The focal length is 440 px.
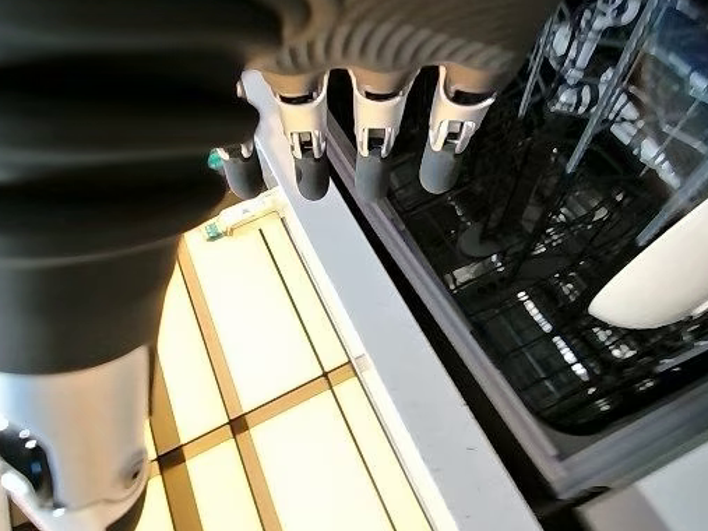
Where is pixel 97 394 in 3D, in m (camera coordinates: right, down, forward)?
(-0.042, 0.021, 0.067)

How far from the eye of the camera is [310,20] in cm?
6.6

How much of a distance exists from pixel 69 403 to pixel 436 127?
121mm

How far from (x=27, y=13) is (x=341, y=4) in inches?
1.61

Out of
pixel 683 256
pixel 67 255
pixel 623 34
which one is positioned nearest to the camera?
pixel 67 255

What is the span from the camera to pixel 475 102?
120mm

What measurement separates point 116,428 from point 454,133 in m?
0.12

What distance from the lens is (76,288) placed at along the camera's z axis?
5.7 centimetres

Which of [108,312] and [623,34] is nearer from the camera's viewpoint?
[108,312]

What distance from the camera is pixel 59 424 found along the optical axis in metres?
0.07

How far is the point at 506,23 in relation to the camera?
8.1 centimetres

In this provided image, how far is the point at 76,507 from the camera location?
74 mm

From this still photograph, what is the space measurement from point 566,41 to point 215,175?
1.474 feet

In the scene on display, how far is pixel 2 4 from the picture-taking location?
42 millimetres

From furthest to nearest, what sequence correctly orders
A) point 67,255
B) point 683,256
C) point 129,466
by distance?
1. point 683,256
2. point 129,466
3. point 67,255

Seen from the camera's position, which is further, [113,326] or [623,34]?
[623,34]

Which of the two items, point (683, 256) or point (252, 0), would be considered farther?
point (683, 256)

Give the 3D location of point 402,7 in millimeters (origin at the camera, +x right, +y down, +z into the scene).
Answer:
(7, -39, 72)

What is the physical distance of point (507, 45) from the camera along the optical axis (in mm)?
88

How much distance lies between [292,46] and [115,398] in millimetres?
66

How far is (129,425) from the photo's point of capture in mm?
74

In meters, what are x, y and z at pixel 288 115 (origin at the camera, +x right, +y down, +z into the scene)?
(-0.021, -0.046, 0.141)
